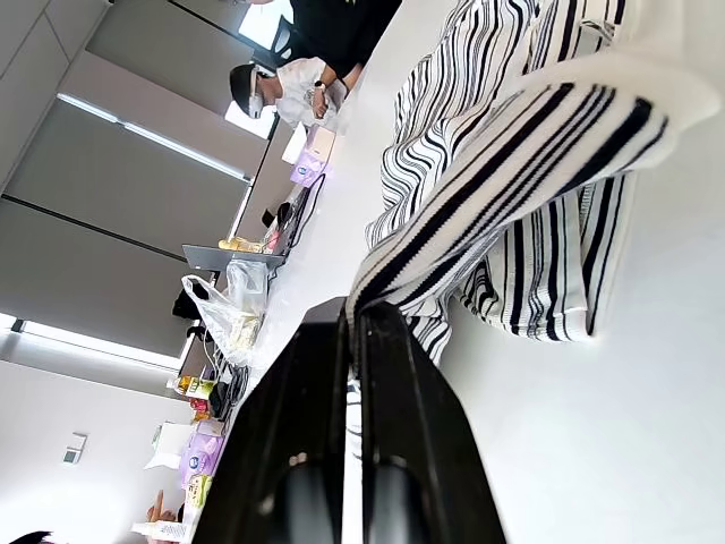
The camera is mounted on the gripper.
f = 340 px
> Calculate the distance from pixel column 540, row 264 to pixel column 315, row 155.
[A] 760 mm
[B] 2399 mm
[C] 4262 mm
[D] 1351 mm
[A]
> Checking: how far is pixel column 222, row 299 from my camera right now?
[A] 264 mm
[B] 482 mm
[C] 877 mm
[C]
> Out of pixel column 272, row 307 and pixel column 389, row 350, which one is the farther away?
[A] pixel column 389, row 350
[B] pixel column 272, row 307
[B]
